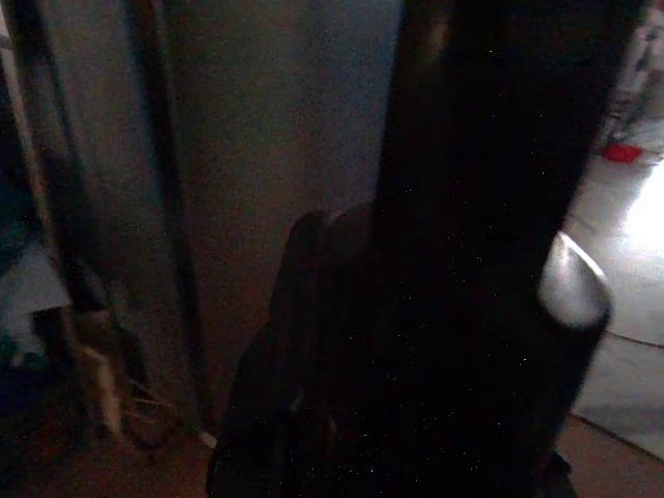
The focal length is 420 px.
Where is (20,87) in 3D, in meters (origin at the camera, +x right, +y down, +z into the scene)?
(-0.456, -0.237, 0.610)

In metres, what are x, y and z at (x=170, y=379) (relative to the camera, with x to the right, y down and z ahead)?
(-0.330, 0.257, 0.850)

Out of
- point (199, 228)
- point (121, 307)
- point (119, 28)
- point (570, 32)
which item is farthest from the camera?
point (121, 307)

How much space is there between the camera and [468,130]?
51mm

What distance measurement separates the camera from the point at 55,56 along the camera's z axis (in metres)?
0.59

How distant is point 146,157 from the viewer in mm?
584

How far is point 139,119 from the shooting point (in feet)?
1.83

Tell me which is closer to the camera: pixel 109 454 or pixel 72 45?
pixel 72 45

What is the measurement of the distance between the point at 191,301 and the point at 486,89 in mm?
704

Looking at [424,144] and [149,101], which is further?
[149,101]

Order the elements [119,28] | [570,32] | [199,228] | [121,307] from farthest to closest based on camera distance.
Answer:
[121,307], [199,228], [119,28], [570,32]

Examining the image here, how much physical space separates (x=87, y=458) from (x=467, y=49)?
1102mm

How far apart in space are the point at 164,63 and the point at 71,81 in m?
0.19

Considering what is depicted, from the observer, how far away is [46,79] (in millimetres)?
624

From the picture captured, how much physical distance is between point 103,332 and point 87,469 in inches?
11.87

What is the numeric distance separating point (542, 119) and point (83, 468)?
1.09 meters

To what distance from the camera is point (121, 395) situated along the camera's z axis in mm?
881

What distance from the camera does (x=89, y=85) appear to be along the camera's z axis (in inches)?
22.86

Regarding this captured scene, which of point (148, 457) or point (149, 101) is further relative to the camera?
point (148, 457)

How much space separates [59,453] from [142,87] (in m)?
0.76

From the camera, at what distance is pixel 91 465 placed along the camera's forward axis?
2.892 feet

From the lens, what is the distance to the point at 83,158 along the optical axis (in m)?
0.67

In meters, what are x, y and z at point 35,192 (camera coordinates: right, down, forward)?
(-0.481, -0.095, 0.678)
